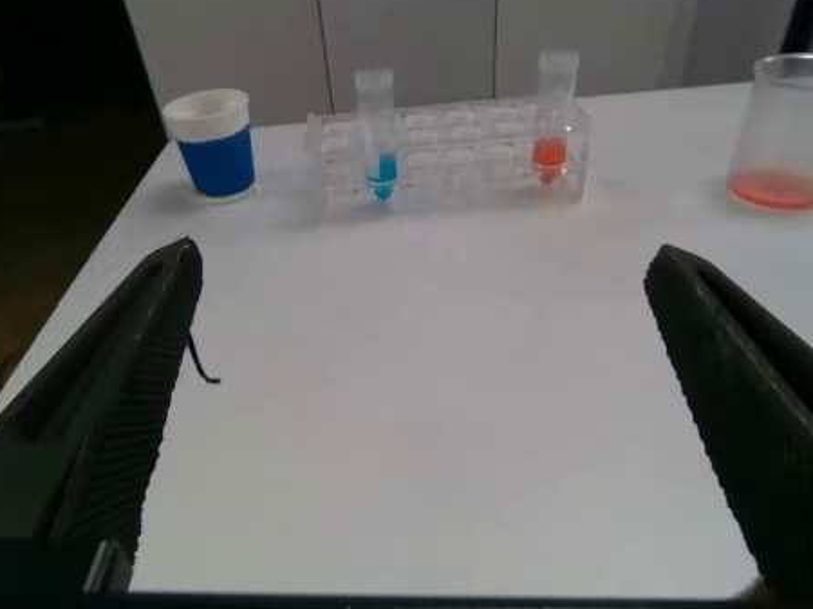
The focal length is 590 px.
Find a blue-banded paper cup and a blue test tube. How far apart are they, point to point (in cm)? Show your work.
Blue-banded paper cup: at (205, 114), depth ≈ 56.3 cm
Blue test tube: at (373, 78), depth ≈ 47.3 cm
Gap across the image ≈ 16.2 cm
Depth gap = 56.3 - 47.3 = 9.0 cm
Distance = √(gap across the image² + depth gap²) = √(16.2² + 9.0²) = 18.5 cm
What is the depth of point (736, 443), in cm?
8.8
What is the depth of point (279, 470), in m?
0.32
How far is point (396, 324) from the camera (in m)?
0.41
